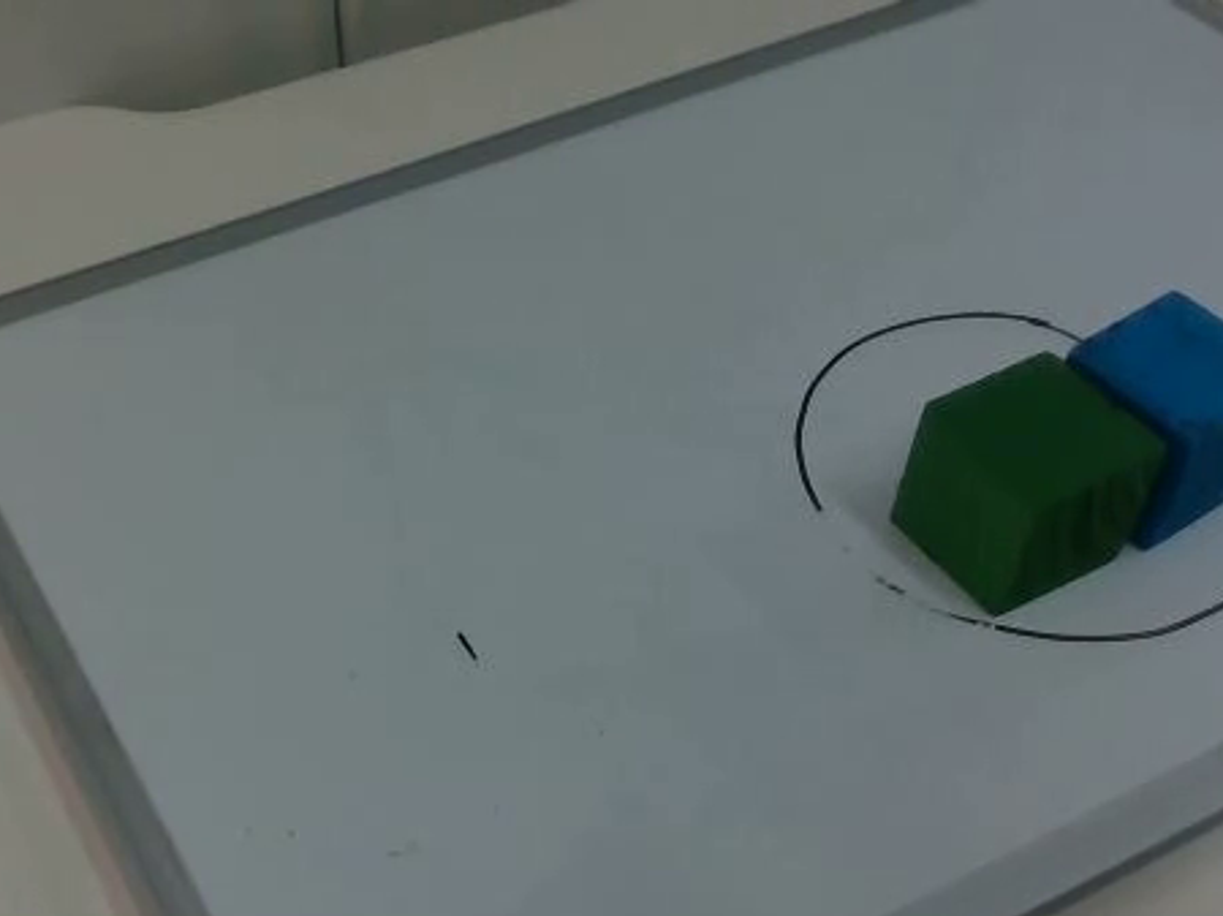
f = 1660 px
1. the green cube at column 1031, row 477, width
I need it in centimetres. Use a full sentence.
The real-world width of the green cube at column 1031, row 477 is close to 7.3 cm.
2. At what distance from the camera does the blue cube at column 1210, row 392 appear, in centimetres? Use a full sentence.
The blue cube at column 1210, row 392 appears at a camera distance of 49.4 cm.
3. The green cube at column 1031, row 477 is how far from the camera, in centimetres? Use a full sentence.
The range from the camera to the green cube at column 1031, row 477 is 47.7 cm.
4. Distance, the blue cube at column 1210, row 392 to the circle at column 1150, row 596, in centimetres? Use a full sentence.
The distance of the blue cube at column 1210, row 392 from the circle at column 1150, row 596 is about 6.2 cm.
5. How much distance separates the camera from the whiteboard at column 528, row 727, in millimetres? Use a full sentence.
The z-distance from the camera to the whiteboard at column 528, row 727 is 487 mm.
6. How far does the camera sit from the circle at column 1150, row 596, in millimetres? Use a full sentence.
From the viewpoint of this photo, the circle at column 1150, row 596 is 512 mm away.
